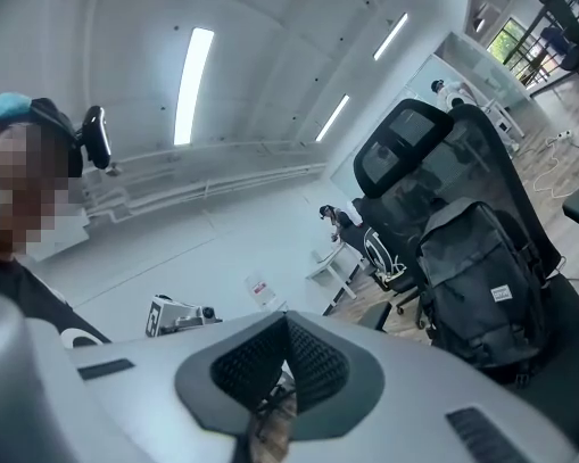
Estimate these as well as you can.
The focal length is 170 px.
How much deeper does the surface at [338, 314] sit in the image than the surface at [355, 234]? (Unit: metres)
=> It's 0.97 m deeper.
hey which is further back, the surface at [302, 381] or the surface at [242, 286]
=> The surface at [242, 286], it's more distant.
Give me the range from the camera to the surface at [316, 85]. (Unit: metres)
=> 3.27 m from the camera.
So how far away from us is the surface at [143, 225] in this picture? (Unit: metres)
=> The depth is 2.15 m.
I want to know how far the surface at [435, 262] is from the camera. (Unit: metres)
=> Roughly 0.34 m.
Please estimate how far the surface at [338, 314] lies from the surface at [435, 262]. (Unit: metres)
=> It's about 2.60 m.
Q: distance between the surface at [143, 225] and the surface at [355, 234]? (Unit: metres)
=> 2.87 m
